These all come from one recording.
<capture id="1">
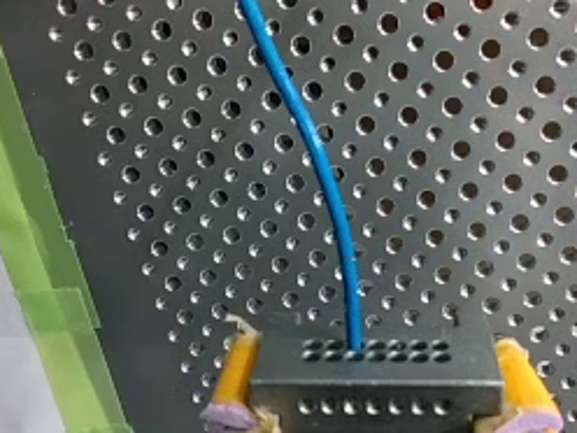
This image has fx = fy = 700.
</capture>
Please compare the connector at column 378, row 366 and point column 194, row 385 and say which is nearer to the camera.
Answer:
connector at column 378, row 366
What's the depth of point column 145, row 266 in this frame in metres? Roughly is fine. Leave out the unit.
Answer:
0.38
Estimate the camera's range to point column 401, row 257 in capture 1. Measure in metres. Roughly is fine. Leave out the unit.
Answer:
0.34
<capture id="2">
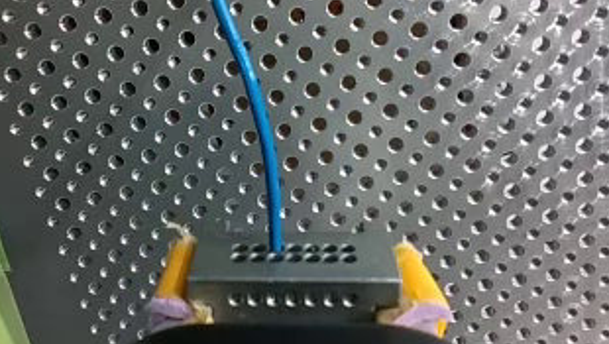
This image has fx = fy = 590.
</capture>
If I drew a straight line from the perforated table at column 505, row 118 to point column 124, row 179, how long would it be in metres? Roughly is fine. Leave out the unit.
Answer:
0.22
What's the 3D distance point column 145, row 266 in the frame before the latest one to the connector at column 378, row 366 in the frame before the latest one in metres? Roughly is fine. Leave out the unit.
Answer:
0.28
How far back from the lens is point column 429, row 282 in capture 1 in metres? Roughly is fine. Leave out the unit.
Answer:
0.34
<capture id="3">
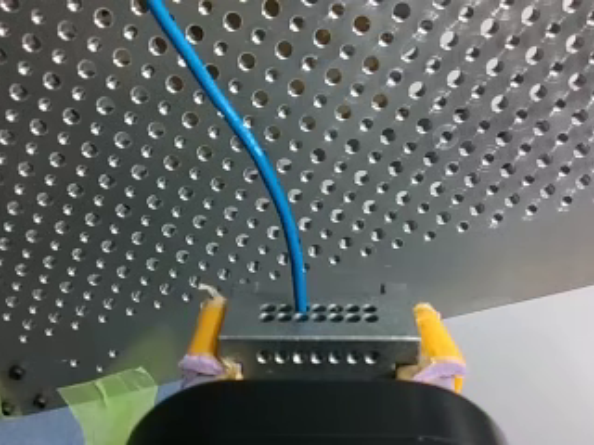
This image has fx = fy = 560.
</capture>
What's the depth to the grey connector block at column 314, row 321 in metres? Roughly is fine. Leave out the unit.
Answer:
0.11
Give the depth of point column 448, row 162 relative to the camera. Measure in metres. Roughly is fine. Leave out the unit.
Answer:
0.31
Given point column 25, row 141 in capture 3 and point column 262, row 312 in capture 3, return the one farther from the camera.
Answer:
point column 25, row 141 in capture 3
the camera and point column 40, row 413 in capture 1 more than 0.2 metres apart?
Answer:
yep
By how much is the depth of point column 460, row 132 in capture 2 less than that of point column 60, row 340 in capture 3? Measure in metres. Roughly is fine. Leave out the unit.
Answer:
0.05
